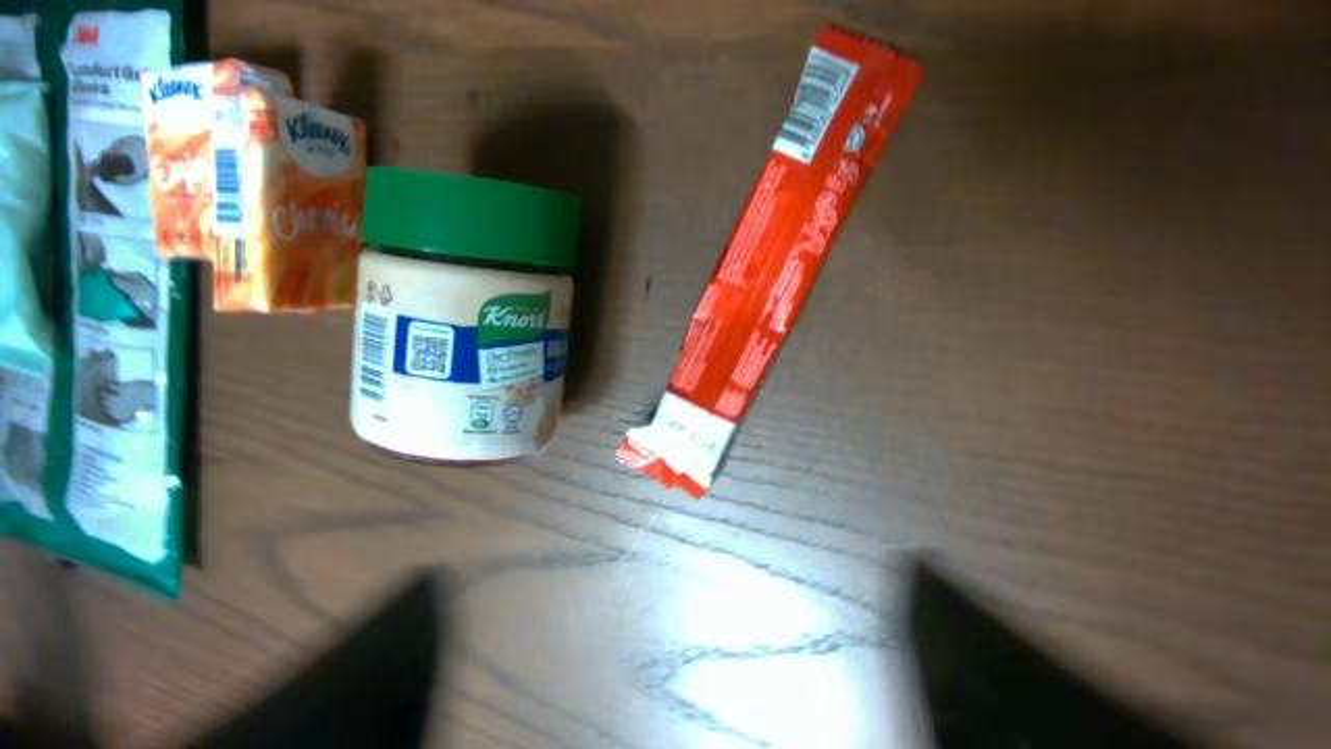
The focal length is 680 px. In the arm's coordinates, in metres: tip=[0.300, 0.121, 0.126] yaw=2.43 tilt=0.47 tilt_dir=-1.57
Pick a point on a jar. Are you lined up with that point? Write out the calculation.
Jar: pixel (464, 294)
Spot straight below the gripper: (791, 446)
Offset right in the picture: about -0.081 m
Offset up in the picture: about 0.049 m
Picture right, in the arm's axes = (cos(yaw), sin(yaw)) = (cos(2.43), sin(2.43)) = (-0.757, 0.653)
Picture up, in the arm's axes = (-sin(yaw), cos(yaw)) = (-0.653, -0.757)
Move = offset right * picture right + offset up * picture up = -0.081 * (-0.757, 0.653) + 0.049 * (-0.653, -0.757) = (0.029, -0.090) m
Goal = tip + move = (0.300, 0.121) + (0.029, -0.090) = (0.329, 0.031) m
Distance to move = sqrt(0.029^2 + (-0.090)^2) = 0.095 m
Lined up (within 0.02 m)? 0.095 >= 0.02, so no
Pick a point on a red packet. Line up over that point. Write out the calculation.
Red packet: pixel (862, 80)
Spot straight below the gripper: (791, 446)
Offset right in the picture: about 0.020 m
Offset up in the picture: about 0.113 m
Picture right, in the arm's axes = (cos(yaw), sin(yaw)) = (cos(2.43), sin(2.43)) = (-0.757, 0.653)
Picture up, in the arm's axes = (-sin(yaw), cos(yaw)) = (-0.653, -0.757)
Move = offset right * picture right + offset up * picture up = 0.020 * (-0.757, 0.653) + 0.113 * (-0.653, -0.757) = (-0.089, -0.072) m
Goal = tip + move = (0.300, 0.121) + (-0.089, -0.072) = (0.211, 0.049) m
Distance to move = sqrt((-0.089)^2 + (-0.072)^2) = 0.114 m
Lined up already (within 0.02 m)? 0.114 >= 0.02, so no
